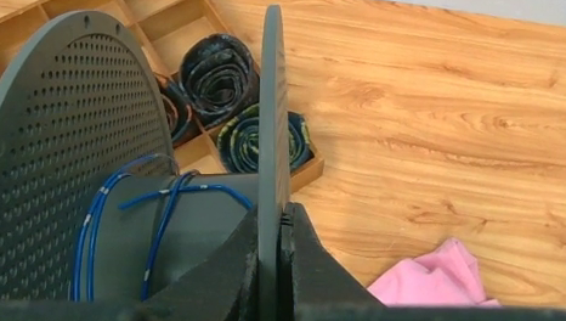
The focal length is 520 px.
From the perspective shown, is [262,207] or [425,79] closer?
[262,207]

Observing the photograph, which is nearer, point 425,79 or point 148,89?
point 148,89

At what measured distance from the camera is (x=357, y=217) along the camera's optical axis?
0.557 m

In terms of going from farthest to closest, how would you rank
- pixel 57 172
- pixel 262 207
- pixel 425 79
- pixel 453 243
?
pixel 425 79, pixel 453 243, pixel 57 172, pixel 262 207

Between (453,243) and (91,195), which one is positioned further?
(453,243)

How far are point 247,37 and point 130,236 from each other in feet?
1.692

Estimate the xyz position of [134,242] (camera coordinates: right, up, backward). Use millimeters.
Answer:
(-45, -25, -161)

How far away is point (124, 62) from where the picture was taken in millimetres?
186

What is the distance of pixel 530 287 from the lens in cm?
52.5

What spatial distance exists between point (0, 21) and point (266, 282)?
63.3 cm

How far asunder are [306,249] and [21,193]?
0.071 metres

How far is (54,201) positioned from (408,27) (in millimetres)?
579

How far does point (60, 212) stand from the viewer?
0.144m

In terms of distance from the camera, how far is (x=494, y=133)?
590 millimetres

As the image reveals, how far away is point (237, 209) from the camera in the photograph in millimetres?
166

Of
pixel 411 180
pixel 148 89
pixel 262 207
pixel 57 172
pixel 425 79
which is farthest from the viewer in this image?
pixel 425 79

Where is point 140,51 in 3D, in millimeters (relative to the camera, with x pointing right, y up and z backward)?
(-54, 41, -198)

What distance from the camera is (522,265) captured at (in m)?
0.533

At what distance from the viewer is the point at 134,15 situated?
0.655m

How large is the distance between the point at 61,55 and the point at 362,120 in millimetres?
478

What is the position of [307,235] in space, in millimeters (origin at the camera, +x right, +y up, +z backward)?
(6, -16, -116)

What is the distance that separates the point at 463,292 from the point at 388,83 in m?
0.253

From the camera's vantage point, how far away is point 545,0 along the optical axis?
611 mm
